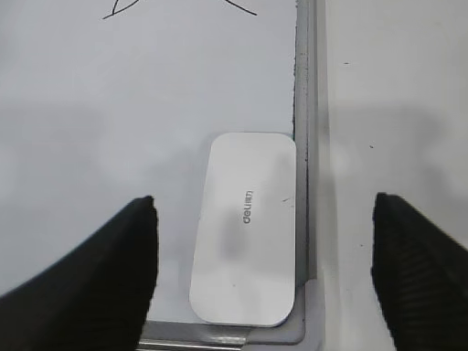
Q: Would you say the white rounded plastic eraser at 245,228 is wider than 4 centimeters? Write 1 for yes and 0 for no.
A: 1
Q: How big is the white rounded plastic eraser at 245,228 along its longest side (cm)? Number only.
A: 13.3
